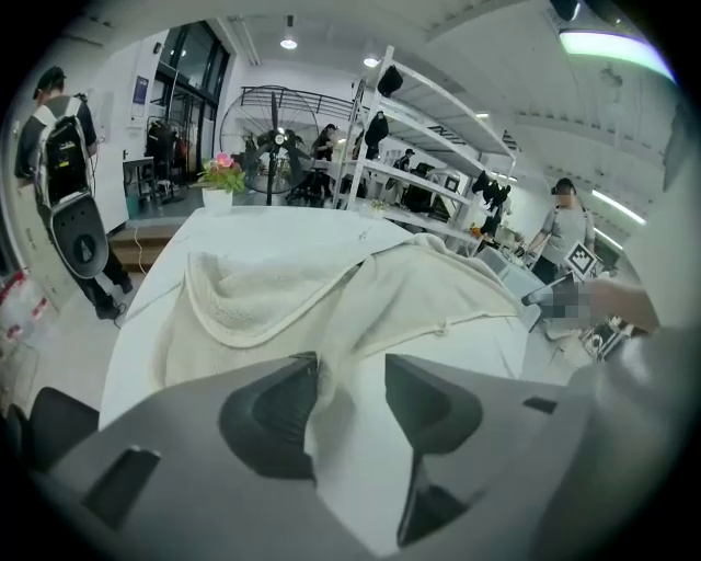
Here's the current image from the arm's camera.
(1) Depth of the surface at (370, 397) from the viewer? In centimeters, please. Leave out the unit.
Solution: 12.0
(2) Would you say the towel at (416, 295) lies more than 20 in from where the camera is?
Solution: Nope
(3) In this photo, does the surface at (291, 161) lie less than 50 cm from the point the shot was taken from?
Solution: Nope
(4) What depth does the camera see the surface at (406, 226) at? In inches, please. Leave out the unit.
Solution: 102.3
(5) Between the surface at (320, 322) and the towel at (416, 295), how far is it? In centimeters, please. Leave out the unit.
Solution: 15.6
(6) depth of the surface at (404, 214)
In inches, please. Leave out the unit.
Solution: 63.5
